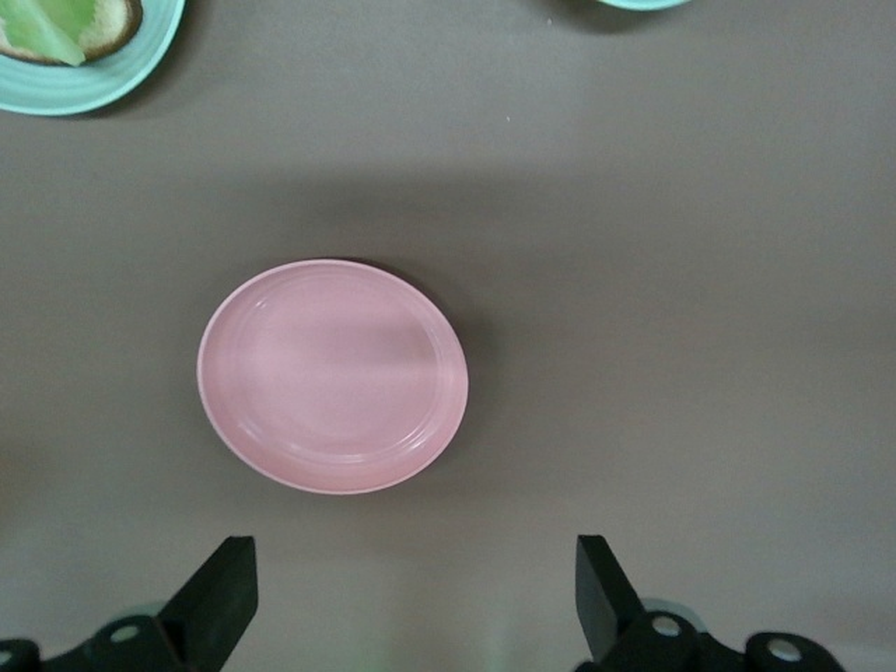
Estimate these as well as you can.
Query: The pink plate at 331,370 stays where it is. Does the blue plate at 32,90 need to be moved left or right to reach it?
Result: right
Query: In this photo, which way must the blue plate at 32,90 travel vertically to reach the pink plate at 331,370: up or down?
Result: down
